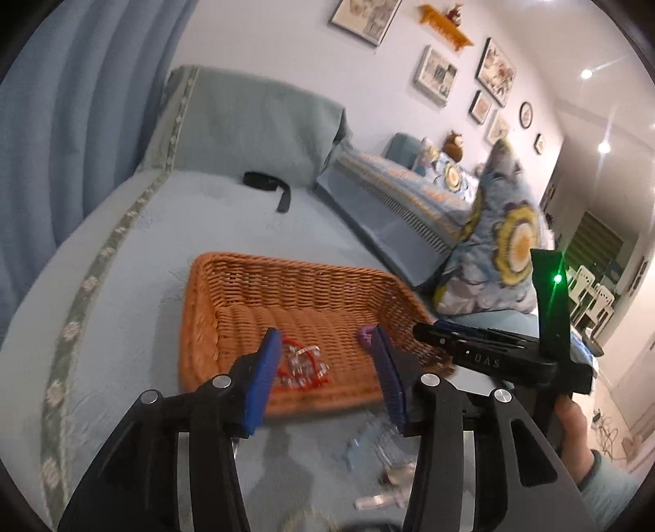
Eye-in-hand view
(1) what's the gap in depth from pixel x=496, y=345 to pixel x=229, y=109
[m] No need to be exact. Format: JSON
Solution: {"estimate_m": 0.63}
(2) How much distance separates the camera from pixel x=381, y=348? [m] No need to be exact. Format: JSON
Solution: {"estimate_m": 0.10}
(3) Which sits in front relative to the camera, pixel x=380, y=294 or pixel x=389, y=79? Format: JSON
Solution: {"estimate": "pixel x=380, y=294"}
